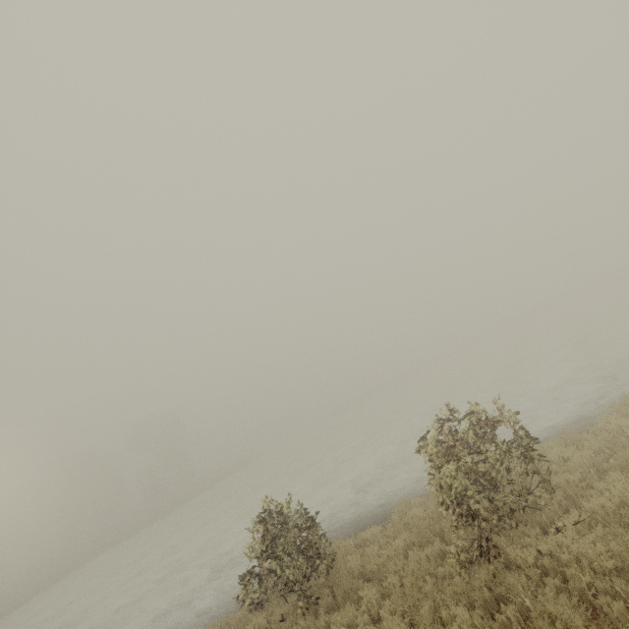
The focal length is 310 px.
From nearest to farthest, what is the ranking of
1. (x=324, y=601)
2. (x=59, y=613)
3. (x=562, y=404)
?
(x=324, y=601) < (x=562, y=404) < (x=59, y=613)

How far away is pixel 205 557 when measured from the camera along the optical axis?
1652 cm

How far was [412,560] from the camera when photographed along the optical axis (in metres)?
6.78

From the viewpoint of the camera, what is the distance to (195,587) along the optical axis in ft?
43.5

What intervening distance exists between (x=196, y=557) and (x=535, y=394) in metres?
20.2

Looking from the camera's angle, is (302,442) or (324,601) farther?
(302,442)

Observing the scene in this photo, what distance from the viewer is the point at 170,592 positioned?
557 inches

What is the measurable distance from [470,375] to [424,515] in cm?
2723

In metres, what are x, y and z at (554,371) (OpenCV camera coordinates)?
(14.42, 3.39, 18.88)

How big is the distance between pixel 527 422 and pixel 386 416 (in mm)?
21614

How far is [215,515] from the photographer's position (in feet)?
84.4

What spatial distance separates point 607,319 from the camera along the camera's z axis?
26578 mm

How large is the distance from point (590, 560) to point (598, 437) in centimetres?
451

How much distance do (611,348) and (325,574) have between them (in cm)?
1953

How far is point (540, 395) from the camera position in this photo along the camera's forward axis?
15.6 m

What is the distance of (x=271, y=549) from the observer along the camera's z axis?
822cm

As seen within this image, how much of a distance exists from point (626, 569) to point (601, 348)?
1890 centimetres

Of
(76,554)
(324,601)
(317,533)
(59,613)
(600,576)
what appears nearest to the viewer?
(600,576)

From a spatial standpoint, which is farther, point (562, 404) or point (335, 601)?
point (562, 404)

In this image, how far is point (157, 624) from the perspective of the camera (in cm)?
1151

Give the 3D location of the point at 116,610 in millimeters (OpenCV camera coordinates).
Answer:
(-9598, 14361, 15242)

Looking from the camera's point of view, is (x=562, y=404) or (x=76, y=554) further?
(x=76, y=554)
